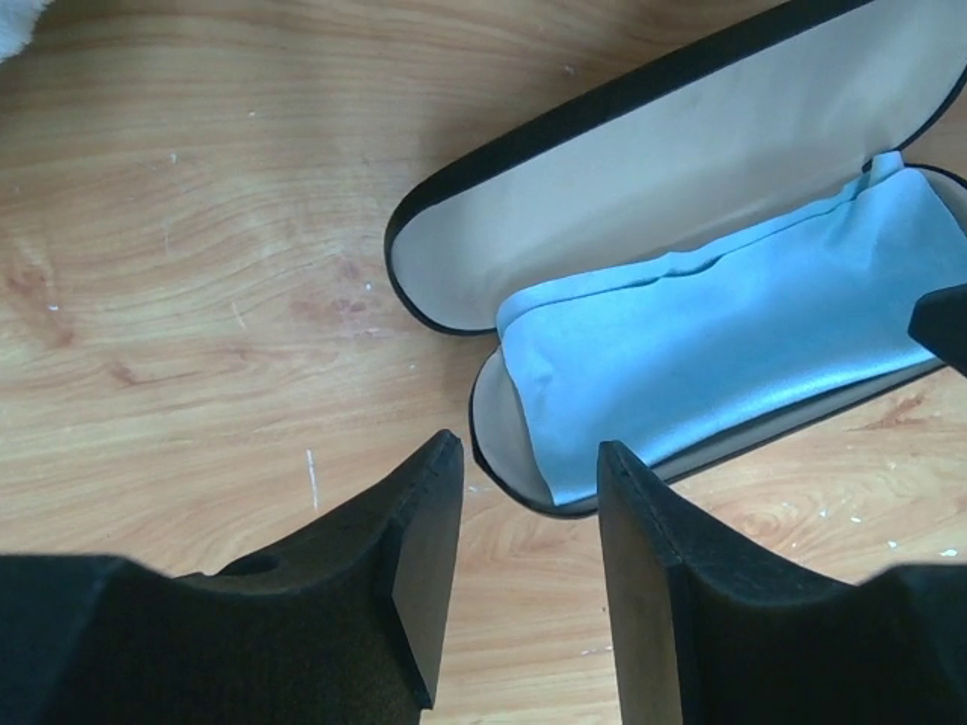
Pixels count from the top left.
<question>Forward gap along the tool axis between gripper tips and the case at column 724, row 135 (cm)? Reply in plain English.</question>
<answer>Roughly 8.1 cm.</answer>
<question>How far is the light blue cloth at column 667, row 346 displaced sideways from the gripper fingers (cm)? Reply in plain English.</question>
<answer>4.1 cm to the right or so.</answer>
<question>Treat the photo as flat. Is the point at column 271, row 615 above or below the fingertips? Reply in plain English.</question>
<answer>The point at column 271, row 615 appears below the fingertips in the photo.</answer>
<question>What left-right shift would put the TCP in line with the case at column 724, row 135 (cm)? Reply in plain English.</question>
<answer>Roughly 5.2 cm to the right for the case at column 724, row 135.</answer>
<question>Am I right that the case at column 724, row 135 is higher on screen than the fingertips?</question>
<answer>Yes.</answer>
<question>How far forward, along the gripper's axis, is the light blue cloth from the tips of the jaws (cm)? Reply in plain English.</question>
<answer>Still 4.9 cm.</answer>
